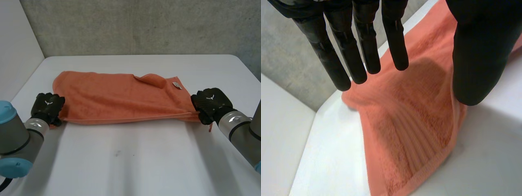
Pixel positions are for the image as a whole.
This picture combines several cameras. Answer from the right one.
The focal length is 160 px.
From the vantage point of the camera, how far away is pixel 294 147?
0.40m

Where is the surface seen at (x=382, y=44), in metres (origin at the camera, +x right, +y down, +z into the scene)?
(-0.040, -0.217, 0.636)

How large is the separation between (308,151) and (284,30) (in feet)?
1.39

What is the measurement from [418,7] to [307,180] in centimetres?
66.3

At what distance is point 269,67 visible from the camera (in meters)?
0.56

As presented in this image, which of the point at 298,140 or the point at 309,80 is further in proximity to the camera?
the point at 309,80

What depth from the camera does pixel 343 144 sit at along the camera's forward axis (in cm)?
26.2

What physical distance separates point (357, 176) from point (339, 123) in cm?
17.4

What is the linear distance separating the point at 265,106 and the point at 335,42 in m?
0.31

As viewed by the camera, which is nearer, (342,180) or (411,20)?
(342,180)

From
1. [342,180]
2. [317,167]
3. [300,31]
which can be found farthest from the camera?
[300,31]

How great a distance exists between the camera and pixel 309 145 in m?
0.40

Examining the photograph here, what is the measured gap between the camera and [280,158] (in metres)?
0.34

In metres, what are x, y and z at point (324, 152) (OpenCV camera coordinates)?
(-0.127, 0.100, 0.299)

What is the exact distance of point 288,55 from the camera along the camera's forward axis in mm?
562

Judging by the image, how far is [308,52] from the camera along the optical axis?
57.6 cm

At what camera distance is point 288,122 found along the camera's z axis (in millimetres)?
457
